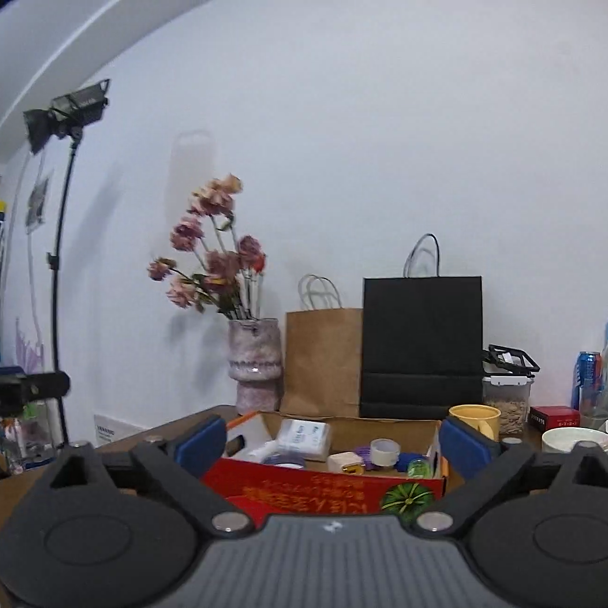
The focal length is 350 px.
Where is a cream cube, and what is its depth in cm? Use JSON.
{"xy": [344, 463], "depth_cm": 47.7}
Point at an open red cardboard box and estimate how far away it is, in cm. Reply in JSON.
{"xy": [314, 486], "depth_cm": 37.0}
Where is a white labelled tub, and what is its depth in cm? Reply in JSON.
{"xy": [303, 437], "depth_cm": 56.1}
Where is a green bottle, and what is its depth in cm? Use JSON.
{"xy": [417, 467], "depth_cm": 45.5}
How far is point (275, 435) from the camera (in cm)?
63.0
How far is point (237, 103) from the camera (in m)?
0.945
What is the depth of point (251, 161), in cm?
93.2
